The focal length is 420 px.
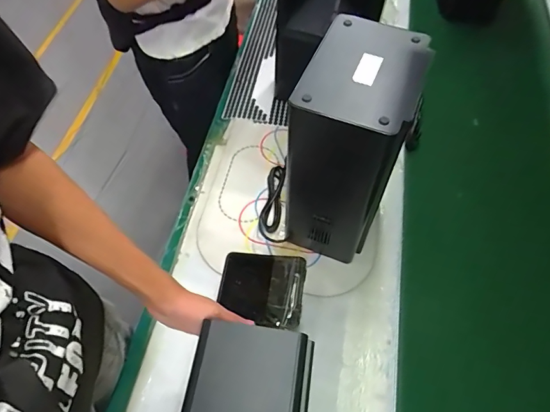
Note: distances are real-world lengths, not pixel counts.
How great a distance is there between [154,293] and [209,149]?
0.455m

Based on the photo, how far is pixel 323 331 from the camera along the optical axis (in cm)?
71.2

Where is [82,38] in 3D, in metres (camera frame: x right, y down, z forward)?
(-0.909, -0.792, 1.967)

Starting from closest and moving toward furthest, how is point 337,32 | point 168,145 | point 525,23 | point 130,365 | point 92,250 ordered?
point 92,250 → point 337,32 → point 130,365 → point 525,23 → point 168,145

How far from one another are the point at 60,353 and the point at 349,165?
37.7 cm

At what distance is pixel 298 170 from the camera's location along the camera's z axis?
596mm

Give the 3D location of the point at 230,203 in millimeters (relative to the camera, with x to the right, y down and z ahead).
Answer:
(-91, -5, 842)

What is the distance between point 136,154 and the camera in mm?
2035

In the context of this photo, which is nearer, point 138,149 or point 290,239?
point 290,239

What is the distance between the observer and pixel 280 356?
51.1 centimetres

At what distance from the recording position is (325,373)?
2.226 feet

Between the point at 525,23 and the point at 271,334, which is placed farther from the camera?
the point at 525,23

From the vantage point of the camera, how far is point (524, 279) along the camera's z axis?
37.27 inches

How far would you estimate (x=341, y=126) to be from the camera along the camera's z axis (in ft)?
1.594

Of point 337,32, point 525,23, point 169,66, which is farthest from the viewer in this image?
point 525,23

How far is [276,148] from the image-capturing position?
0.910 m

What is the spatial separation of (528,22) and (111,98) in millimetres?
1722

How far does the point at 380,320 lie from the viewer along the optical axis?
2.329 ft

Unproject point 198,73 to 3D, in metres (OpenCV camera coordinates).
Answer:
(-0.188, -0.324, 1.022)

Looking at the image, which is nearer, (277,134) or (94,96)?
(277,134)

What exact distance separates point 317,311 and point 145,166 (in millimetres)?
1539

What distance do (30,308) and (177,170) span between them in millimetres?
1659

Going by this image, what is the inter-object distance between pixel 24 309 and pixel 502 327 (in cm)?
102.3
